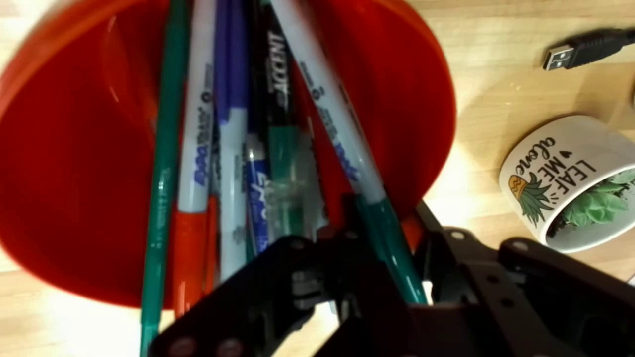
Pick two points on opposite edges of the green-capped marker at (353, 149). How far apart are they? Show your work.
True size ≈ 1.2 cm
Opposite edges: (338, 156), (367, 144)
Size in pixels = √((367 - 338)² + (156 - 144)²) = 31 px
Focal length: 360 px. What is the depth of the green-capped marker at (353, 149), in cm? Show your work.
Distance from the camera = focal length · true size / size in pixels = 360 · 1.2 / 31 = 13.9 cm
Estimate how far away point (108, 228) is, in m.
0.153
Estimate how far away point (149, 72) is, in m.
0.157
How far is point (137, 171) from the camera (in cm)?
16.9
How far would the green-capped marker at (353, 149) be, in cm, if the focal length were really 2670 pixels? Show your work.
Distance from the camera = focal length · true size / size in pixels = 2670 · 1.2 / 31 = 103.4 cm
